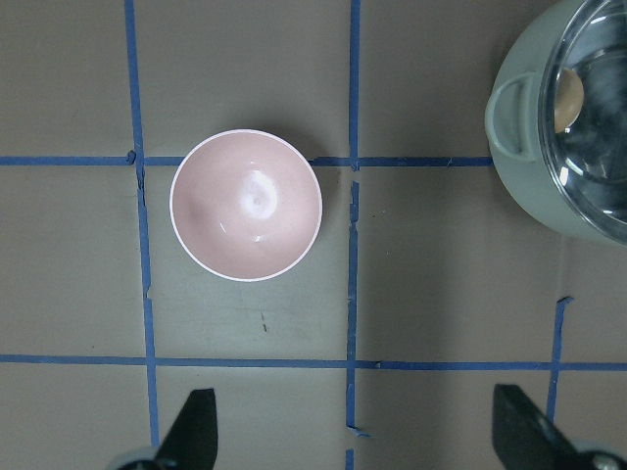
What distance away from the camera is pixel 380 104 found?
0.490 meters

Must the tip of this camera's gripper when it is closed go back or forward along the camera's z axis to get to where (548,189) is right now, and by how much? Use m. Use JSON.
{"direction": "forward", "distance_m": 0.223}

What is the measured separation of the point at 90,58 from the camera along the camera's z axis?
48.9 centimetres

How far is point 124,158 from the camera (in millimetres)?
506

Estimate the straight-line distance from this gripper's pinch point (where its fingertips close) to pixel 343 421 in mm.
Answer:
428

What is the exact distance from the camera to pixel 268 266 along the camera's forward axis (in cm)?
46.9

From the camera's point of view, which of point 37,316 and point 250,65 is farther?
point 37,316

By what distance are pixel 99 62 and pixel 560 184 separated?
1.551 feet

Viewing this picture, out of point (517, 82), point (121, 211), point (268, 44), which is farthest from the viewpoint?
point (121, 211)

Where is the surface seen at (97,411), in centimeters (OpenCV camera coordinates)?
(-27.0, 21.6, 56.0)

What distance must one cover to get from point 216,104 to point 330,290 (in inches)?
9.60

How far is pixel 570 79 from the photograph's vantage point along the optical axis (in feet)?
1.345

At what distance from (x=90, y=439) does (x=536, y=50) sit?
648 mm

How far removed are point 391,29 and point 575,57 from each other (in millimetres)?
180

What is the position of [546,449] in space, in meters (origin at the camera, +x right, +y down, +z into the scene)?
(0.057, 0.053, 0.111)

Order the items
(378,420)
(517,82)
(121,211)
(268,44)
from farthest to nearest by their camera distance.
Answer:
(378,420) → (121,211) → (268,44) → (517,82)

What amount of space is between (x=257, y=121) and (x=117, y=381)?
35.5cm

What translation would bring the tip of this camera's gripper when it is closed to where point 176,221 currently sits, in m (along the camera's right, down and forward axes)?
(-0.150, -0.072, 0.288)

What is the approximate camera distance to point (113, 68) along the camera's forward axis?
49.1cm

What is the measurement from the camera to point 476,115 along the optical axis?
490mm

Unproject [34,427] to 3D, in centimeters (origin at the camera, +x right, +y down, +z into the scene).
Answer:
(-35.2, 23.9, 56.6)

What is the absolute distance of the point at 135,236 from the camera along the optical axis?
522 millimetres

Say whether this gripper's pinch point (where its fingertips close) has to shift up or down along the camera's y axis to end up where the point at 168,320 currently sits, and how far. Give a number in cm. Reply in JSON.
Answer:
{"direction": "down", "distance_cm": 4.2}

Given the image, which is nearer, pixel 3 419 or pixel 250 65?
pixel 250 65

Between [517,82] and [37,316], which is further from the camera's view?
[37,316]

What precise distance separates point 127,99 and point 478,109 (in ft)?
1.248

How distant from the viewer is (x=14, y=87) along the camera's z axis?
1.629 ft
